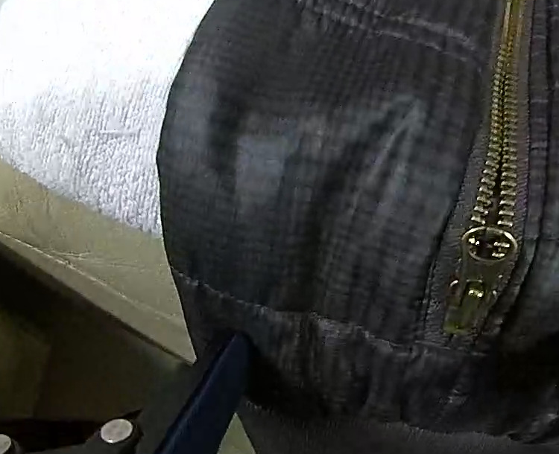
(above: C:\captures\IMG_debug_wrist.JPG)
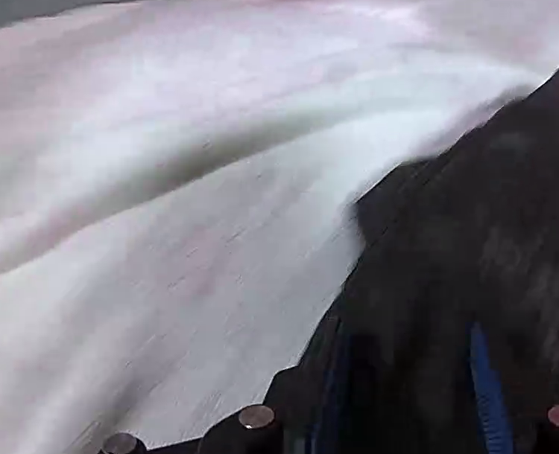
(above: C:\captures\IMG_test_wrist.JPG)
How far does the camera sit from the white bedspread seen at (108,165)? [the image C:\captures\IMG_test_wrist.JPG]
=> 9.2in
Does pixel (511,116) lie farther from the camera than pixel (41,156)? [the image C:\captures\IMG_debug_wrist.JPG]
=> no
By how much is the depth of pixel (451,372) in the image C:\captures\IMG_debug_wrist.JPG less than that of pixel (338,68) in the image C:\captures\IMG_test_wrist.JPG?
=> 7.6in
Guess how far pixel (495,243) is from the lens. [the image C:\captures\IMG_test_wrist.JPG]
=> 5.8in
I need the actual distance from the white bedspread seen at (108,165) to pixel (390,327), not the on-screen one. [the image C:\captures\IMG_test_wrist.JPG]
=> 6.8in
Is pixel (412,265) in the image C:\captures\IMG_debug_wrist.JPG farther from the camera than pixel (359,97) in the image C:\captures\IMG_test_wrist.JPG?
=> no
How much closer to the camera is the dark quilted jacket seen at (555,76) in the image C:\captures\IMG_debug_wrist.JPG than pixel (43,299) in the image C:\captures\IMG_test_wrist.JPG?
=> 3.6in
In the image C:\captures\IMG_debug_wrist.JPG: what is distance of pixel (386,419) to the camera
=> 4.3in
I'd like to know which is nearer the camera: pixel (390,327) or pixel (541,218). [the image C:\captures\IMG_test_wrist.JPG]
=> pixel (390,327)
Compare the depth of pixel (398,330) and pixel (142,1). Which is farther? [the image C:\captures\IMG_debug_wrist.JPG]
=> pixel (142,1)
